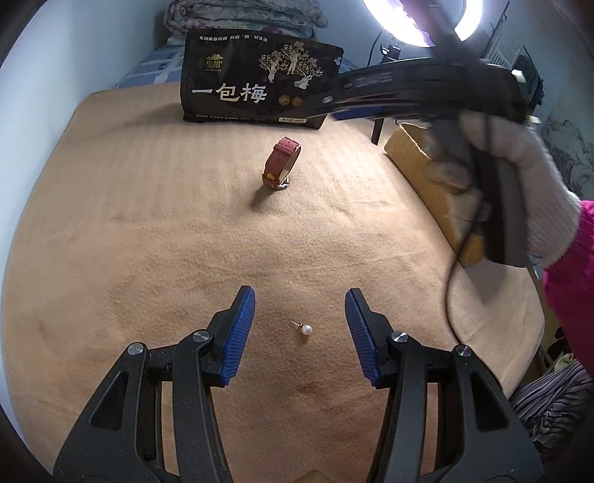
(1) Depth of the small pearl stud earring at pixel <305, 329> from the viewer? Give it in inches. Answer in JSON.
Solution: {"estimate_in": 6.9}
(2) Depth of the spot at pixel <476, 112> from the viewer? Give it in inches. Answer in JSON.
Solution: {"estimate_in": 3.3}
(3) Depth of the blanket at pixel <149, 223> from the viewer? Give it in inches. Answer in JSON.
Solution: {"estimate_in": 7.4}
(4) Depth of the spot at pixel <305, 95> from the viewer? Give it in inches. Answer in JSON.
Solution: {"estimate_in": 12.1}
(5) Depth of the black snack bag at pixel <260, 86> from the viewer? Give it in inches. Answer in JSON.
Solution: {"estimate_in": 11.2}
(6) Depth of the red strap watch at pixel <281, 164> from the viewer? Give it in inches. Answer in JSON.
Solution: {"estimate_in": 8.8}
